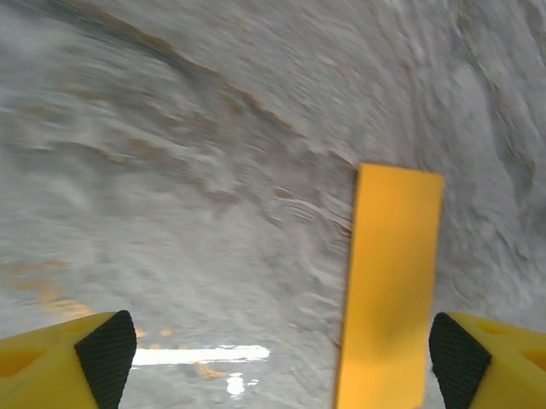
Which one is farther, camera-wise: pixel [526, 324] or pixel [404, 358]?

pixel [526, 324]

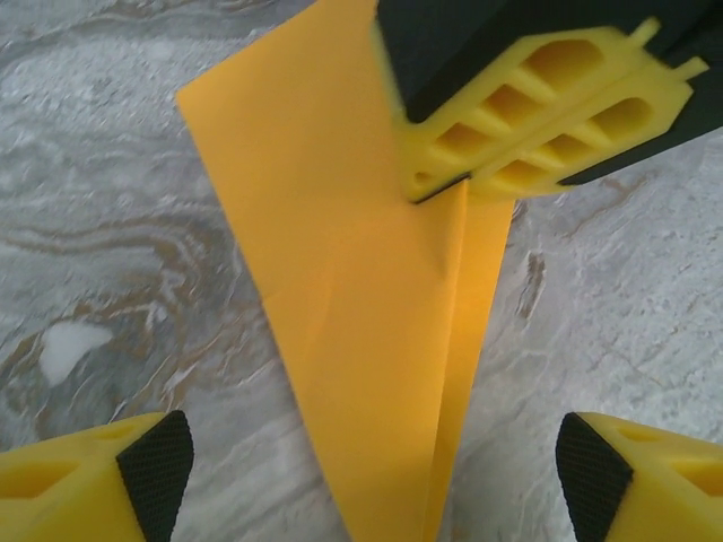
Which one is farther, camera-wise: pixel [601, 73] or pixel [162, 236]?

pixel [162, 236]

